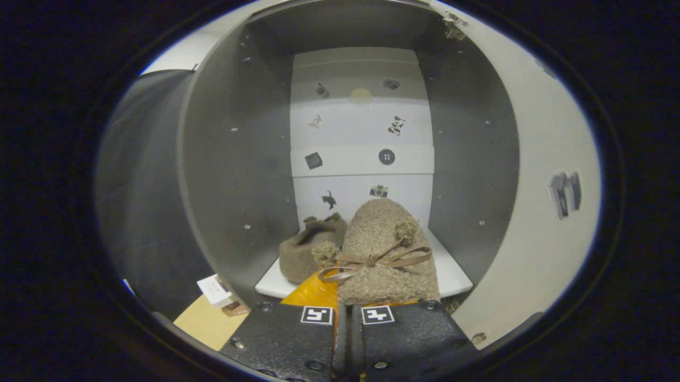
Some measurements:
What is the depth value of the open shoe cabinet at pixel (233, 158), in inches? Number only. 8.1
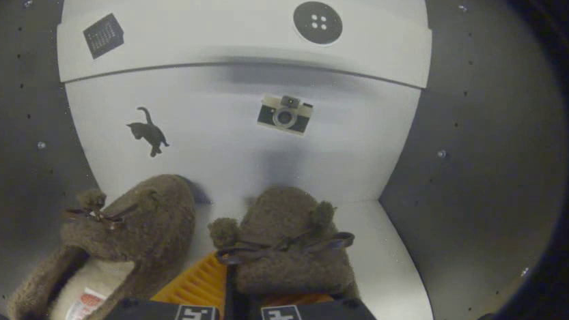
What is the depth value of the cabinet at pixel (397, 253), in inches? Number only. 7.9
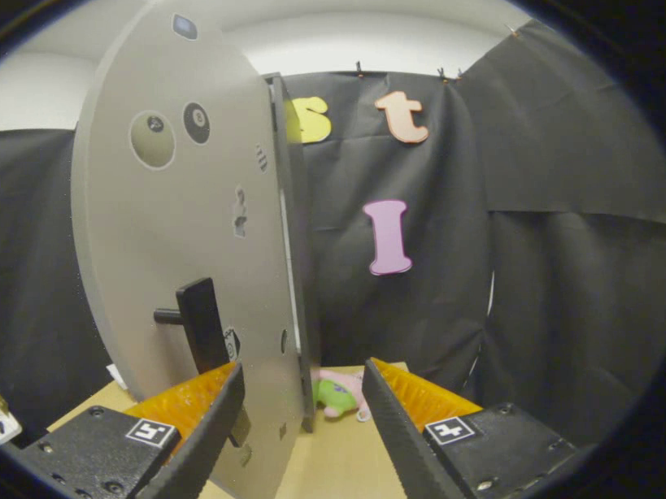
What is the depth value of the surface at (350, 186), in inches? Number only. 38.1
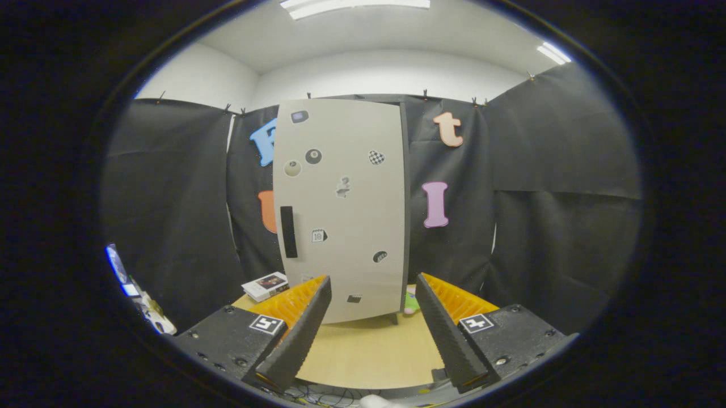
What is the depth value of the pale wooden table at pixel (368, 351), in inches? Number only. 19.0
